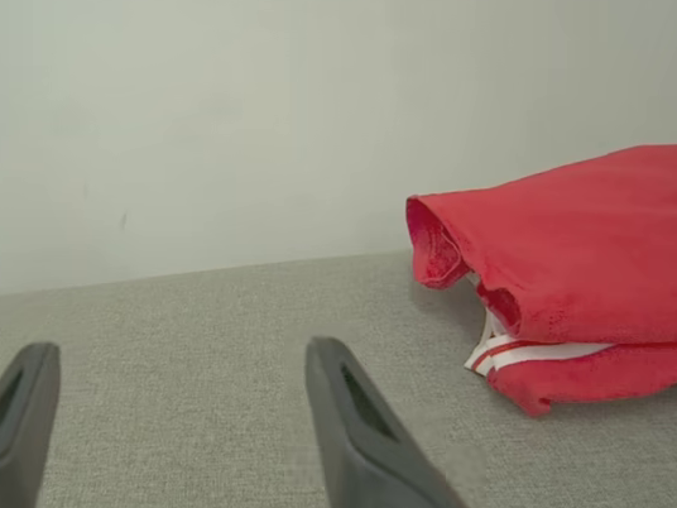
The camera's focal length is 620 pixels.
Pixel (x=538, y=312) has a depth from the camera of 29 centimeters.
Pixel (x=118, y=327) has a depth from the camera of 38 centimeters.
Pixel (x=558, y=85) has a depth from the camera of 62 centimeters.
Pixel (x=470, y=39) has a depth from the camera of 60 centimeters.
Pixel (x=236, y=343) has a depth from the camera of 36 centimeters.
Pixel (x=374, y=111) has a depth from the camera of 61 centimeters.
